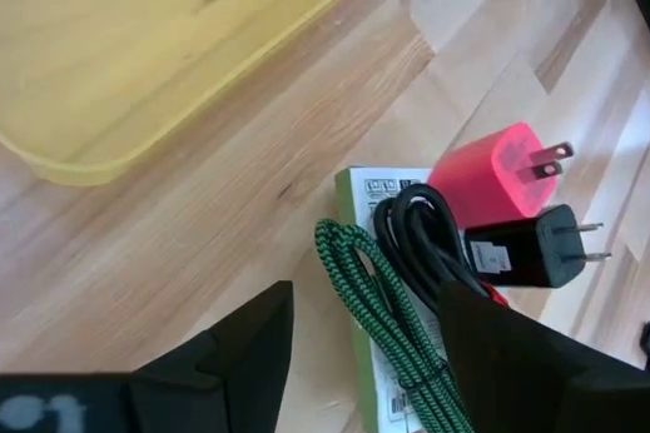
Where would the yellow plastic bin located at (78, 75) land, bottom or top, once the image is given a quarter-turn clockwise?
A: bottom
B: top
B: top
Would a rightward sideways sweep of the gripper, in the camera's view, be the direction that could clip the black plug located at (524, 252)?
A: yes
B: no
A: yes
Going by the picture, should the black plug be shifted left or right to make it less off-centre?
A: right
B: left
B: left
